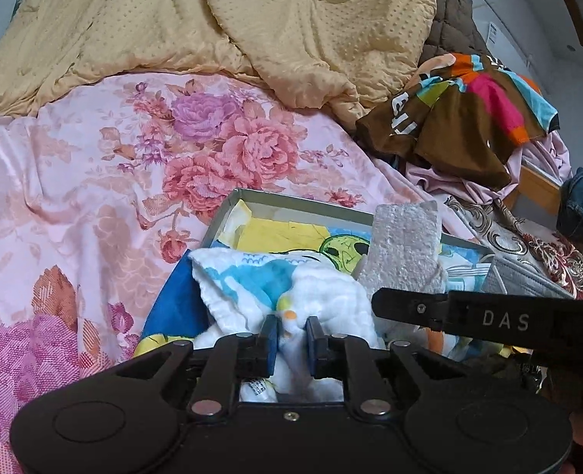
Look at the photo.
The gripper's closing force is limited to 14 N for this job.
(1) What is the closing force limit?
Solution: 14 N
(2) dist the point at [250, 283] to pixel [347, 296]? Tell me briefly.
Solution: Estimated: 5.8 centimeters.
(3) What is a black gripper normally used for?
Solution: Grasping and holding objects
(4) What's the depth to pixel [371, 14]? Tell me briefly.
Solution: Maybe 59.1 centimeters.
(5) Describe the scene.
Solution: A black gripper is in the foreground, in front of an open box holding crumpled white and blue plastic packaging. The box rests against fabric with a pink floral pattern. Behind it are a draped beige cloth and a brown cloth with colourful patches.
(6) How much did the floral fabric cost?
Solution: Can't tell from the photo
